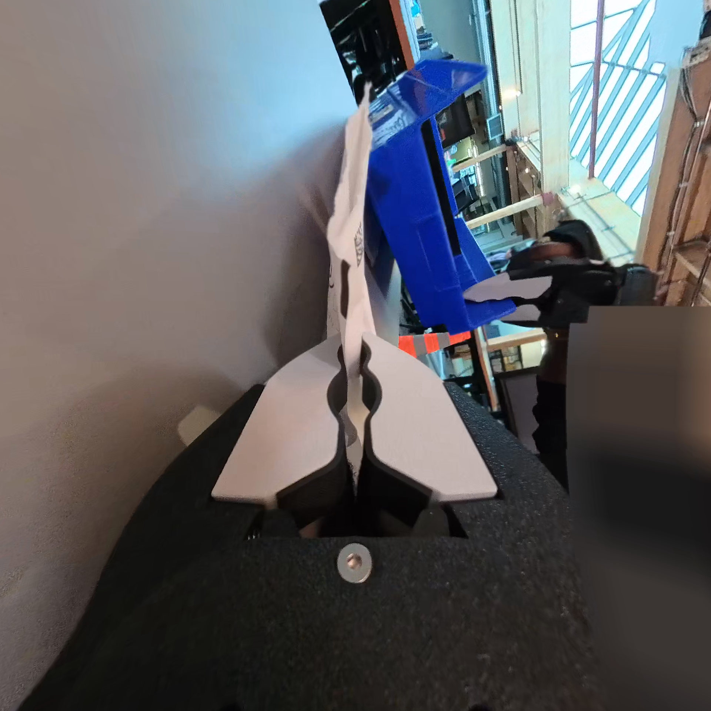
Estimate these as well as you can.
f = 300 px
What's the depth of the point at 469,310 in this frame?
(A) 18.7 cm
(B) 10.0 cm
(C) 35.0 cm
C
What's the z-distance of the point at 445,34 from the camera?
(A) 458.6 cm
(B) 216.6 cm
A
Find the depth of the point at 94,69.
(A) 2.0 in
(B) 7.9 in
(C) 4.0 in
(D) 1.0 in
C
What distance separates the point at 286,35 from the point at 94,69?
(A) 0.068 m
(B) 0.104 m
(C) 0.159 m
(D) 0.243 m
D
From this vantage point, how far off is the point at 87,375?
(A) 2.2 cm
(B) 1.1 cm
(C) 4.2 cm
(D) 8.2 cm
D
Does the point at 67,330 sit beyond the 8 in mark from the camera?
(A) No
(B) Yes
A
